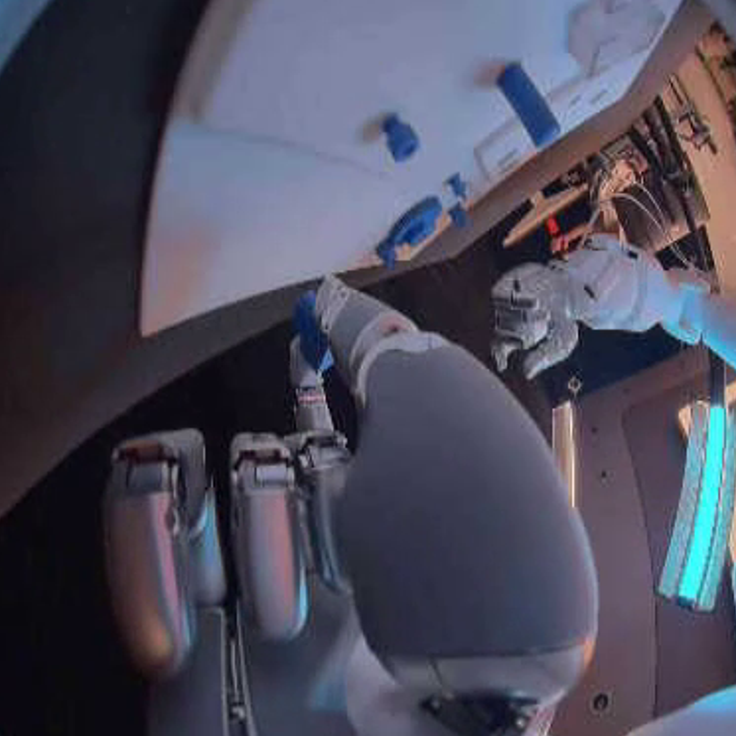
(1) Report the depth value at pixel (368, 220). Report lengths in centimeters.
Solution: 21.2
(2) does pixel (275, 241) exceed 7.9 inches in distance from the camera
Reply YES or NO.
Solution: NO.
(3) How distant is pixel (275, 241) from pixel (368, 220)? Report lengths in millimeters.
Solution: 89
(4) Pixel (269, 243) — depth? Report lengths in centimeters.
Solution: 15.1
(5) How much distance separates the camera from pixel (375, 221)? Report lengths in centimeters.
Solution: 22.5
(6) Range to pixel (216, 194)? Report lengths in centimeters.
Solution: 9.2
